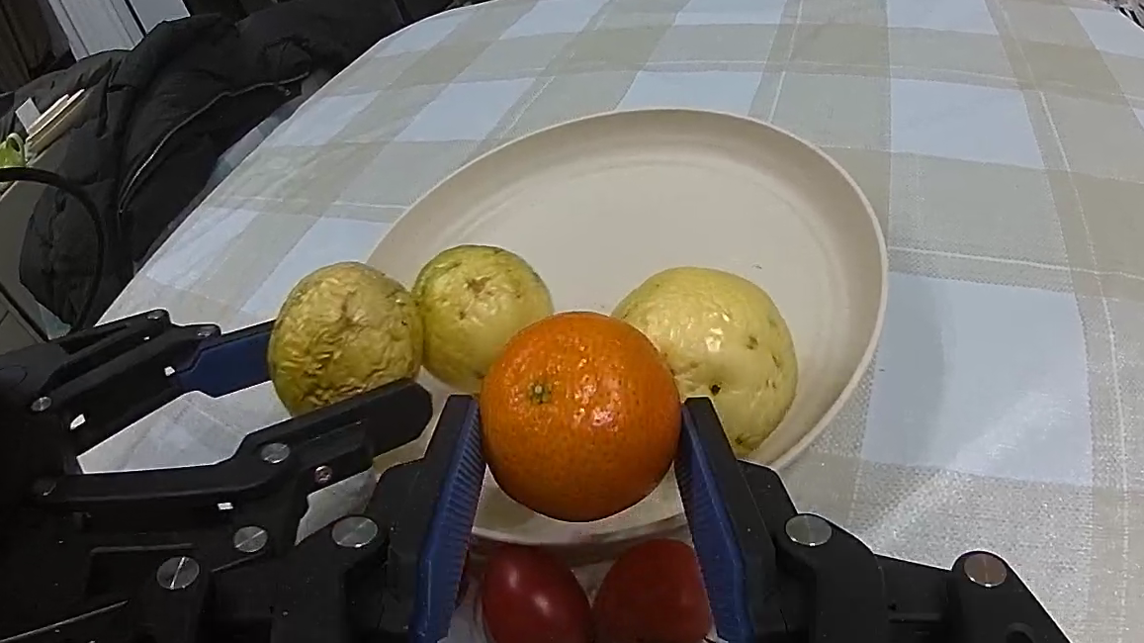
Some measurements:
What gripper opening do I need for the orange located at (x=579, y=404)?
approx. 1.5 in

Is the black coat nearer to the camera than the orange located at (x=579, y=404), or the other way round?
the orange

